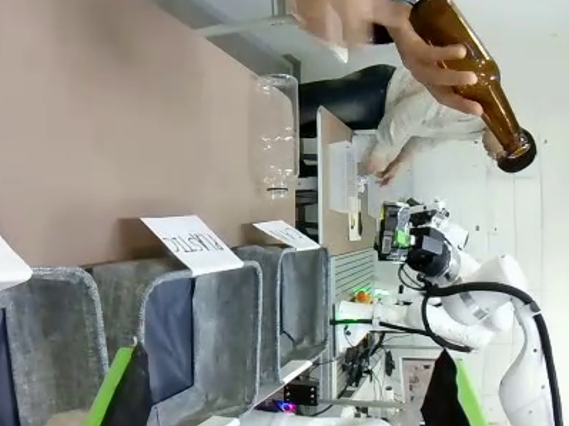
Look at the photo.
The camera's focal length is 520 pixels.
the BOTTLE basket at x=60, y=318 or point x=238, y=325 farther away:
Point x=238, y=325
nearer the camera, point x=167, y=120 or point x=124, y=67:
Point x=124, y=67
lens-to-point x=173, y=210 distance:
698 mm
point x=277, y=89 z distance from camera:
1077 mm
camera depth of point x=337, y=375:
2126 mm
